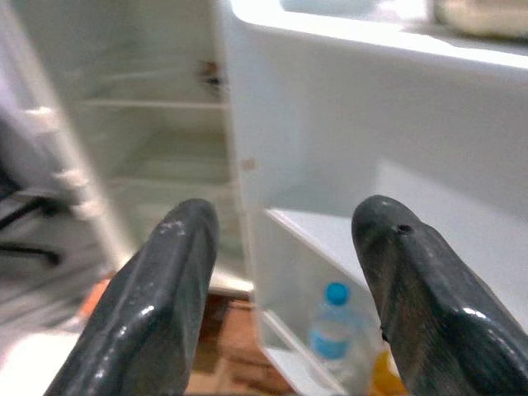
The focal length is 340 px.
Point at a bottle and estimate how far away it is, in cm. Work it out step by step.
Location: (332, 322)
Opposite edges: (310, 330), (352, 332)
Size in pixels = √((352 - 310)² + (332 - 330)²) = 42 px
Physical size ≈ 6.9 cm
Distance = focal length × physical size / size in pixels = 340 × 6.9 / 42 = 55.9 cm
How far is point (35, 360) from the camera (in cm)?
88.3
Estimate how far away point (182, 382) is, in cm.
7.2
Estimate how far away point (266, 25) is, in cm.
31.7
